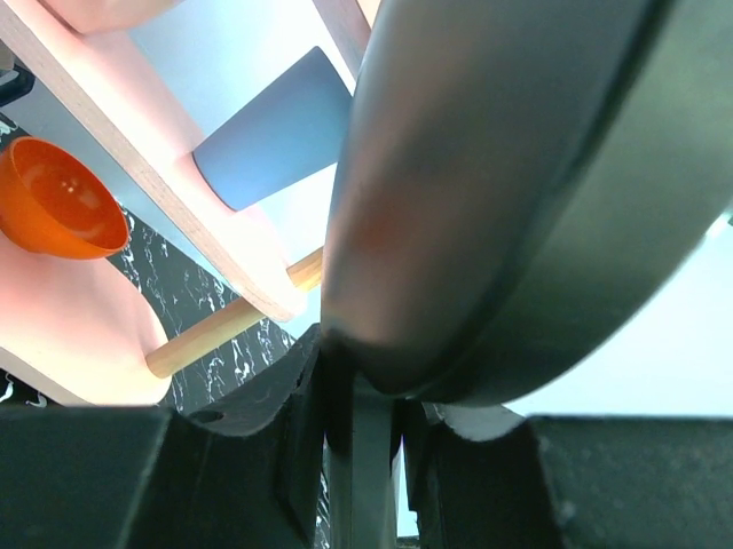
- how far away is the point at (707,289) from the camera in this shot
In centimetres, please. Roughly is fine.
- Along the camera's viewing axis, the point at (707,289) is 81 centimeters out.
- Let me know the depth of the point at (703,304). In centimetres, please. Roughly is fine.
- The point at (703,304) has a depth from the camera of 82 centimeters.
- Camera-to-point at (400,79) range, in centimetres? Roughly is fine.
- The distance from the camera to the point at (400,79) is 8 centimeters.
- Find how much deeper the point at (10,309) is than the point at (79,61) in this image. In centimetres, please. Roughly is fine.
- Measured from the camera, the point at (10,309) sits behind the point at (79,61) by 7 centimeters.
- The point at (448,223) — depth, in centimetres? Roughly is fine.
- The range from the camera to the point at (448,223) is 6 centimeters.
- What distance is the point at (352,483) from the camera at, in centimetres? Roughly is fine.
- The depth of the point at (352,483) is 9 centimeters.
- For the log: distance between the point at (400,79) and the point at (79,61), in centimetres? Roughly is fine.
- In the real scene, the point at (400,79) and the point at (79,61) are separated by 26 centimeters, point to point.
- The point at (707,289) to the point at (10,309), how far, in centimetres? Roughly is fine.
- A straight line from the point at (707,289) to the point at (10,309) would be 100 centimeters long.
